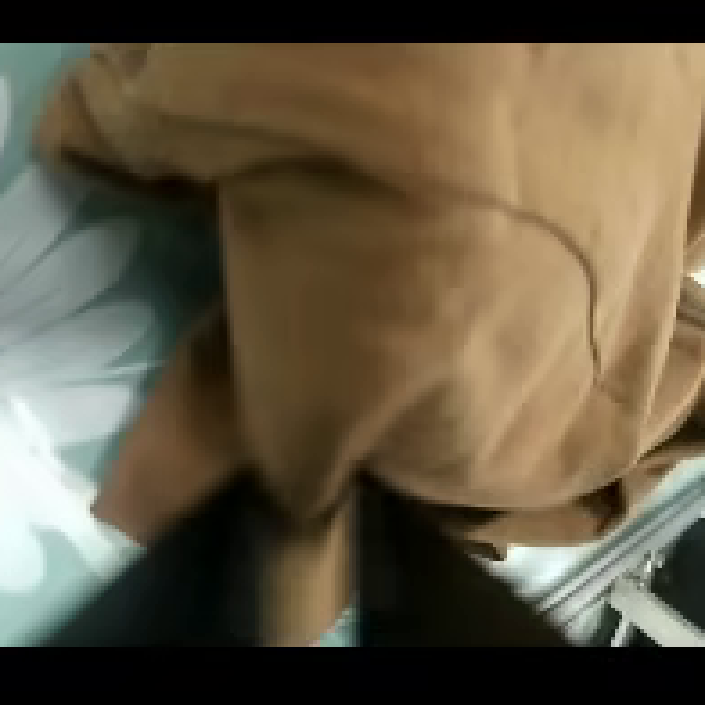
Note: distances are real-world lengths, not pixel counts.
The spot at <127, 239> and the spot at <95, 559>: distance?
about 77mm

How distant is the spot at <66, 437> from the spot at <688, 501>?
about 539mm

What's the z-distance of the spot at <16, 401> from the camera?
about 167mm

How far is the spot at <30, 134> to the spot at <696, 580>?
about 554mm

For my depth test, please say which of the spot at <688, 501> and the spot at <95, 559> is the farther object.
the spot at <688, 501>

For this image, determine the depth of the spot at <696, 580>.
about 584mm

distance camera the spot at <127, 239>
about 173mm

